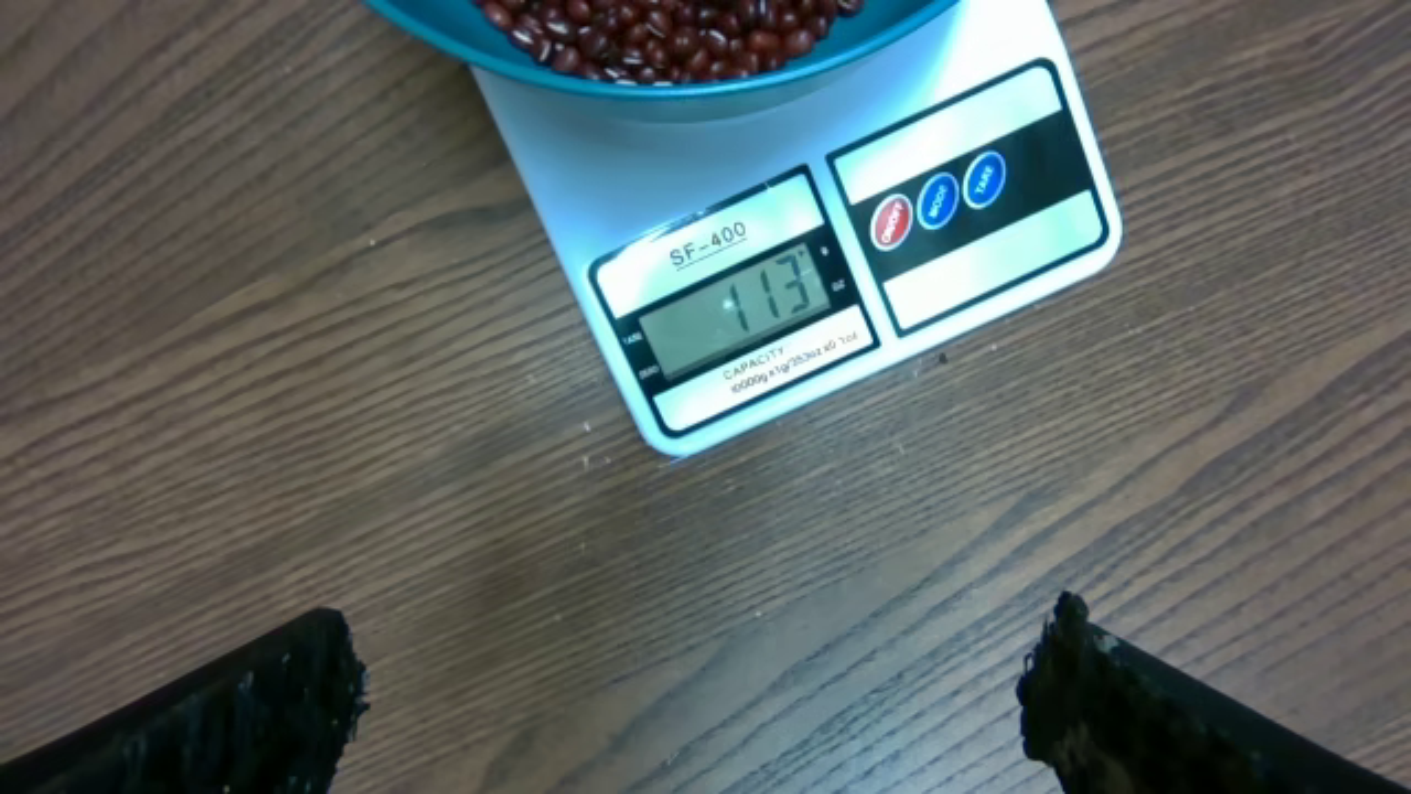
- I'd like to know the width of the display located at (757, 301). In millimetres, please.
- about 20 millimetres
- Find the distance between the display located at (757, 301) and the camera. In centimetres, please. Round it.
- about 21 centimetres
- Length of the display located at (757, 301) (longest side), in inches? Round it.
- about 2 inches
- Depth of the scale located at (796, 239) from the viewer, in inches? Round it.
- about 8 inches
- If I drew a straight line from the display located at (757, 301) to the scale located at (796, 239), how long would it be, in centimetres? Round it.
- about 2 centimetres
